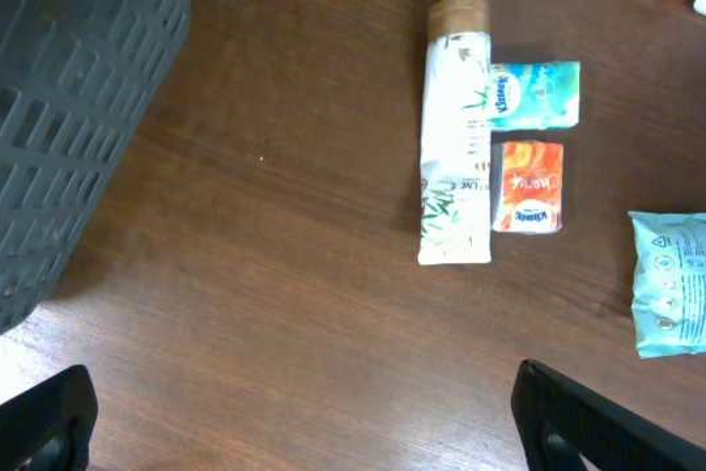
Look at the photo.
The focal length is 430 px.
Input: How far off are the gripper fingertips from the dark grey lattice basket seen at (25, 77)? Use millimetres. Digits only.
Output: 201
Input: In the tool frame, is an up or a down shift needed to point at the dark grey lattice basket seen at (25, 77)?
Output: up
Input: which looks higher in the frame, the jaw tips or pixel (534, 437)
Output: the jaw tips
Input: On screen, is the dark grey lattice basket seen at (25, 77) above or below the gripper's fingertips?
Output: above
